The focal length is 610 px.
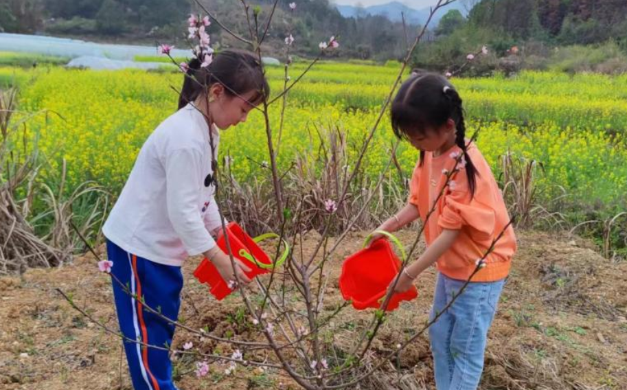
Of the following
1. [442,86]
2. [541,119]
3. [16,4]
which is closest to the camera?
[442,86]

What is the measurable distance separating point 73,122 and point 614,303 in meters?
5.27

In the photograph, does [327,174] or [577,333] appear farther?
[327,174]

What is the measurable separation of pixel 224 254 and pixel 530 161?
9.97 feet

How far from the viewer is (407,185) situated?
4145mm

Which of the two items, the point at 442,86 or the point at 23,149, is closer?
the point at 442,86

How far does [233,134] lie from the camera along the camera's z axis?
582cm

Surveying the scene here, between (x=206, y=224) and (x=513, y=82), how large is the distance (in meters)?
14.0

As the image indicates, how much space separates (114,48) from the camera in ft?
85.0

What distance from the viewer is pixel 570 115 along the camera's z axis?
9.59 metres

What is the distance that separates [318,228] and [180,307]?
1.43m

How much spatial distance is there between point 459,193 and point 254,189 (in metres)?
2.76

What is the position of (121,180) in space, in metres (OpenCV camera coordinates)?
(-1.40, -0.11, 4.43)

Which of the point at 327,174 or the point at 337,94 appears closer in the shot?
the point at 327,174

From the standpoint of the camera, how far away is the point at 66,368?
229 cm

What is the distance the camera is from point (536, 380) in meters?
2.25

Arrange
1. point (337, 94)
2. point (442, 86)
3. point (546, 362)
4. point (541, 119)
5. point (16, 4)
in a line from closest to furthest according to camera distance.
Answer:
point (442, 86) < point (546, 362) < point (541, 119) < point (337, 94) < point (16, 4)

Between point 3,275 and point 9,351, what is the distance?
0.96 m

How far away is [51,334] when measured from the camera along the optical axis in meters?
2.55

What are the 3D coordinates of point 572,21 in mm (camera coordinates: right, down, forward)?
(9201, -6163, 21688)

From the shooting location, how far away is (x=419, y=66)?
17031mm

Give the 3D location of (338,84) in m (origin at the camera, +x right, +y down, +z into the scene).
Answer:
(0.59, -2.64, 14.51)

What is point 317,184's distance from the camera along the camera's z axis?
3.82m
